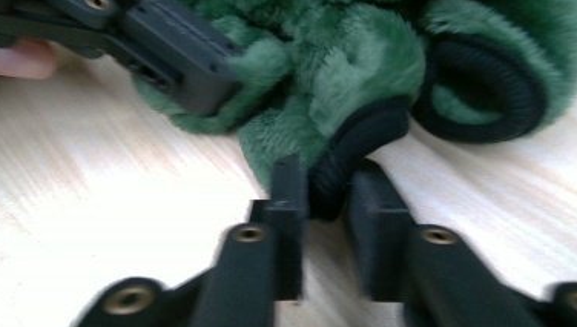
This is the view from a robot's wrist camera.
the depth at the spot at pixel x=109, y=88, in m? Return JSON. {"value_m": 0.16}
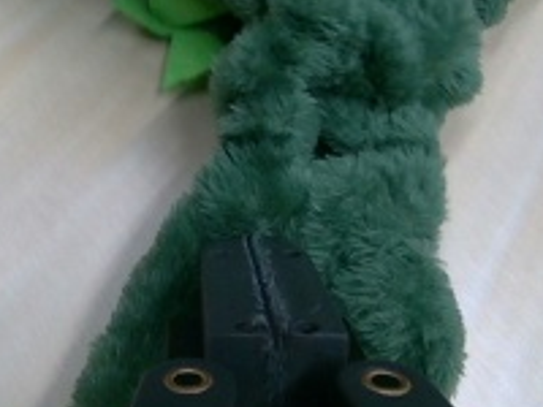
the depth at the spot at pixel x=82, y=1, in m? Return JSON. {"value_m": 0.15}
